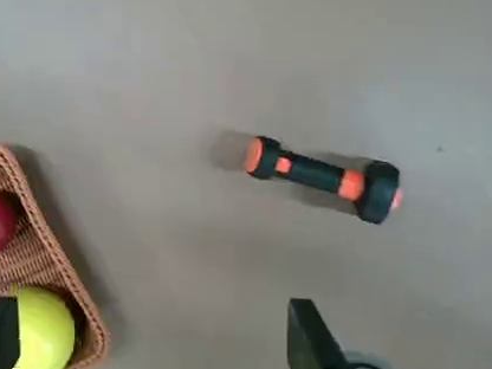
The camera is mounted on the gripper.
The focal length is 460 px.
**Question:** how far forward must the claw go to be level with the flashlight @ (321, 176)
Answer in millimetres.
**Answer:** 363 millimetres ahead.

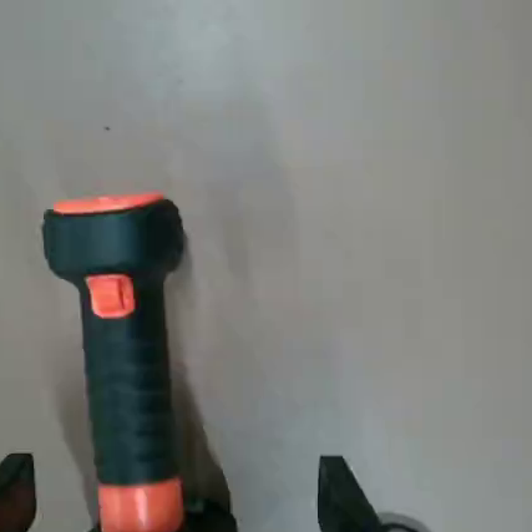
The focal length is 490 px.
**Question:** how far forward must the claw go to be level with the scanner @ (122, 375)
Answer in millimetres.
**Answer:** 20 millimetres ahead.

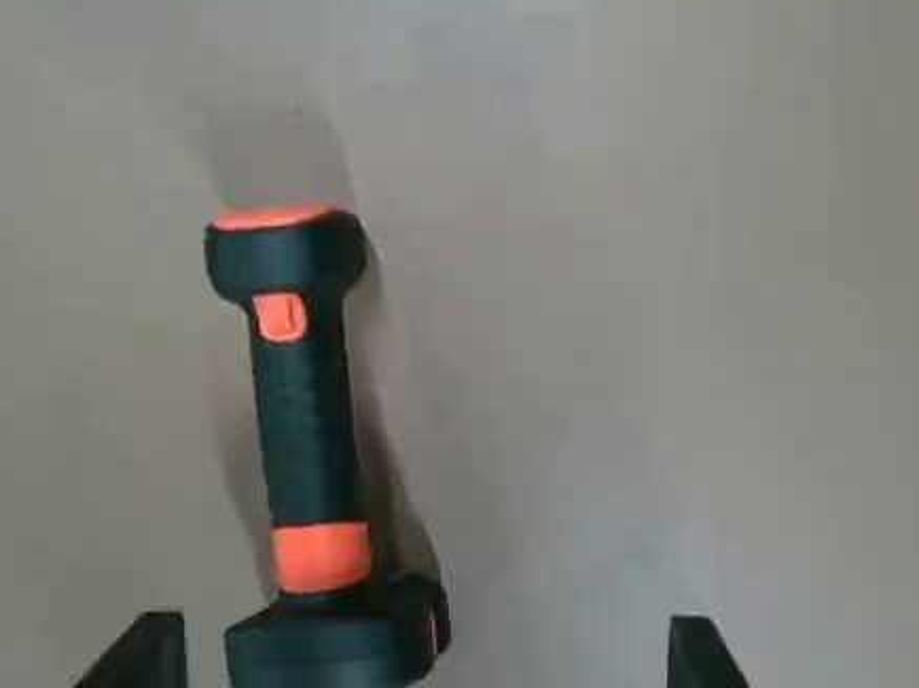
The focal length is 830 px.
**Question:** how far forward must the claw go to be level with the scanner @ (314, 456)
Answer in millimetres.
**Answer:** 113 millimetres ahead.

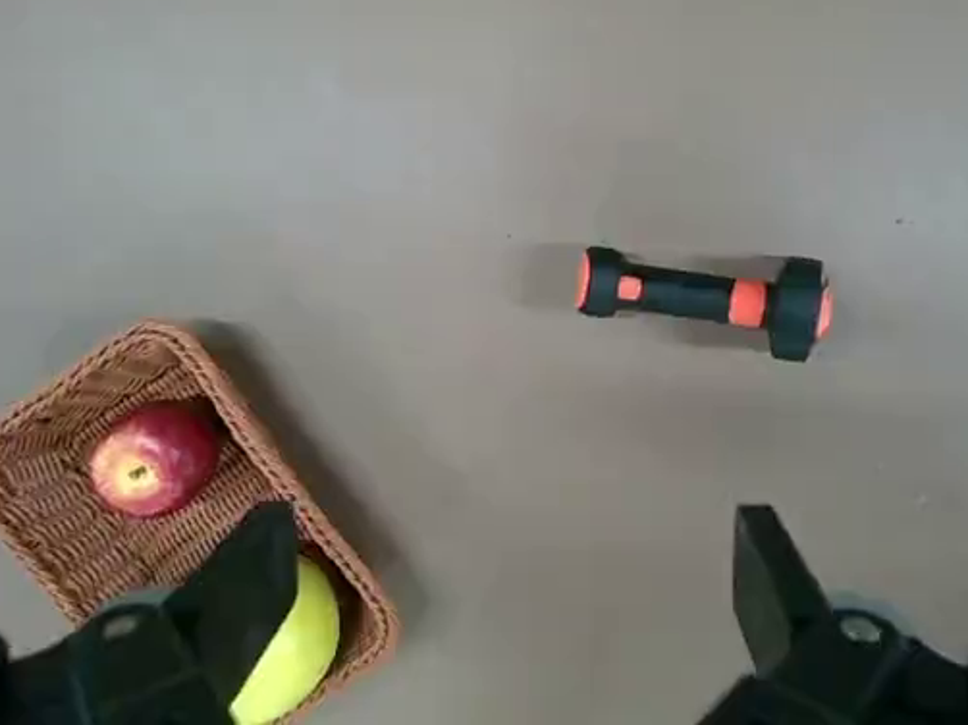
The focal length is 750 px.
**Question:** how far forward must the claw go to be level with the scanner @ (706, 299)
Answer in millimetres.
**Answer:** 357 millimetres ahead.

